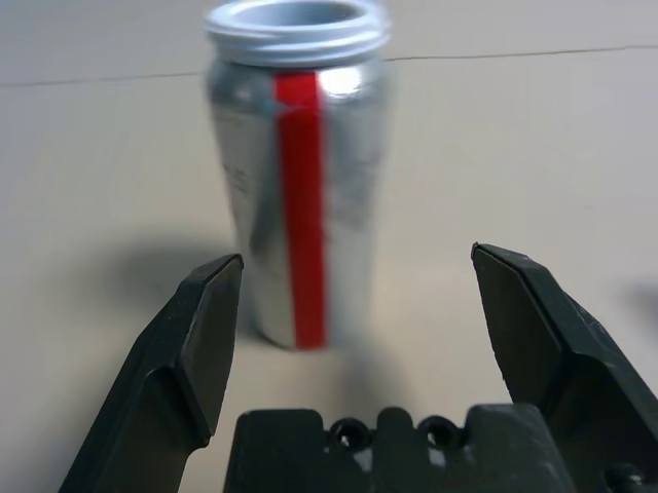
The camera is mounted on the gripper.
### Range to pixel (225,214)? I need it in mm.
233 millimeters.

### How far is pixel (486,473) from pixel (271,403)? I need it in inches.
4.0 inches.

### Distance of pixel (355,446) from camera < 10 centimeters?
Yes.

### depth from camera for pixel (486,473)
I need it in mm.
55 millimeters.

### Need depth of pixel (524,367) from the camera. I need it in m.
0.092 meters.

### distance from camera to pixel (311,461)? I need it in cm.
5.8 centimeters.

